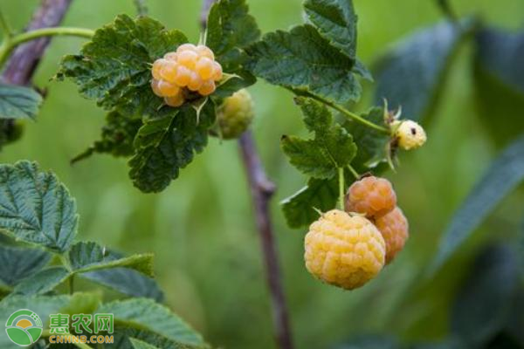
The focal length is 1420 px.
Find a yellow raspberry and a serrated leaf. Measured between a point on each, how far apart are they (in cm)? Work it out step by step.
Yellow raspberry: pixel (344, 249), depth ≈ 32.1 cm
Serrated leaf: pixel (121, 64), depth ≈ 33.3 cm
Offset in the image plane ≈ 6.7 cm
Depth offset = 33.3 - 32.1 = 1.2 cm
Straight-line distance = sqrt(offset in the image plane^2 + depth offset^2) = sqrt(6.7^2 + 1.2^2) = 6.8 cm
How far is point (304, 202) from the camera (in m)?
0.360
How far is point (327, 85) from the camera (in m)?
0.345
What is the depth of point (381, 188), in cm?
33.1
